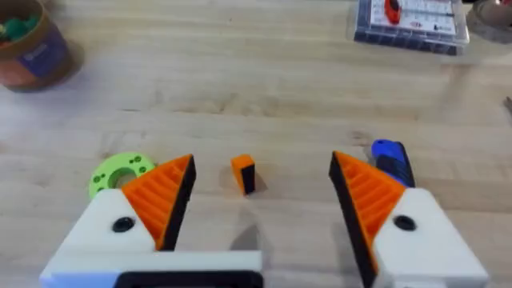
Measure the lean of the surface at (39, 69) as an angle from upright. 7°
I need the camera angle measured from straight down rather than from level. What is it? 29°
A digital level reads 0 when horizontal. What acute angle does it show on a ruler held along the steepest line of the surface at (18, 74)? 86°
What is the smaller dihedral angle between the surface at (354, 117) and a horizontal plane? 0°
